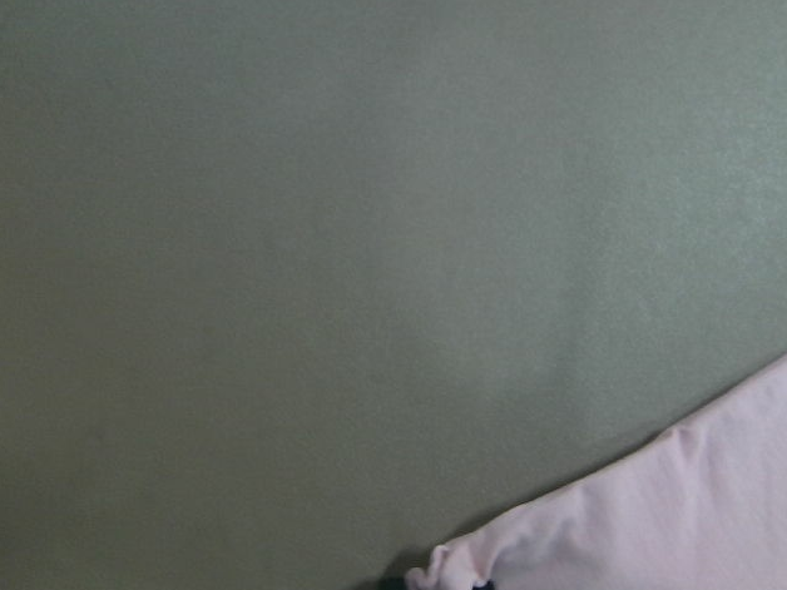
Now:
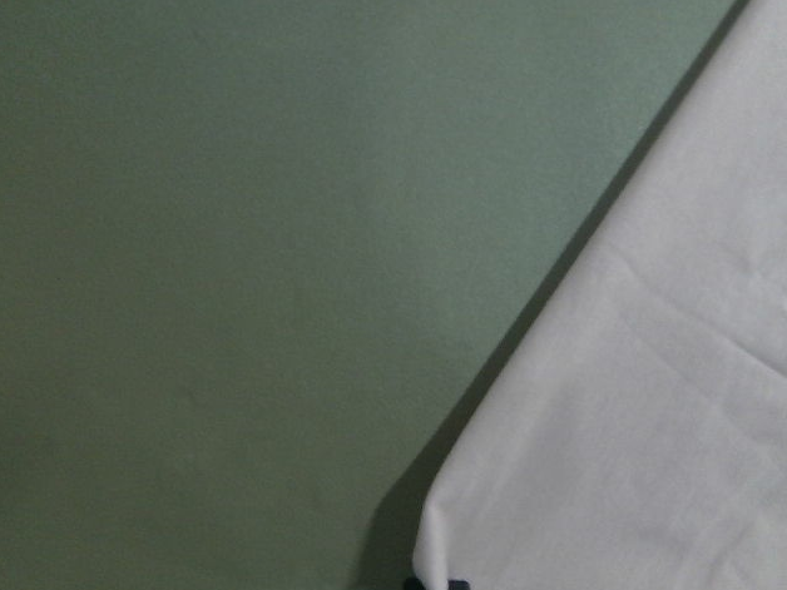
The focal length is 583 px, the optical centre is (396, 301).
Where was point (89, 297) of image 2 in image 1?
[1, 337]
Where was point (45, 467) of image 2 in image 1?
out of view
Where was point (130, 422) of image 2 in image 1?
[39, 461]
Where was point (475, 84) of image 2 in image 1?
[381, 120]
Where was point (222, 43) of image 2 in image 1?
[134, 90]
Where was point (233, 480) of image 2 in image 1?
[142, 518]
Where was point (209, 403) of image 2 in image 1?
[118, 440]
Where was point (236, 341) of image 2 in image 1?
[145, 377]
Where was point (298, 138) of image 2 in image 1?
[208, 177]
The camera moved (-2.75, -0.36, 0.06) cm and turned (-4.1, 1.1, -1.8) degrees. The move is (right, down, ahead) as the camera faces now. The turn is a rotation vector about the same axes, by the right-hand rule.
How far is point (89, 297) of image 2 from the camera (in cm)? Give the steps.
Match in image 1: (1, 337)
Lens distortion: small
Corrected for the turn = (1, 337) rotated by (4.1, -1.1, 1.8) degrees = (-15, 283)
Disparity in x = -15 - 89 = -104 px
Pixels from centre = -15 - 396 = -411 px
Depth = (focal length * move right - pixels from centre * move ahead) / disparity = (583 * (-2.75) - (-411) * 0.06) / (-104) = (-1603.25 - (-24.66)) / (-104) = -1578.59 / (-104) = 15.2 cm
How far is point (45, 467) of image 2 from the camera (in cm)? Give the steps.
Match in image 1: out of view, so can't triangulate
Estimated depth ≈ 14.5 cm
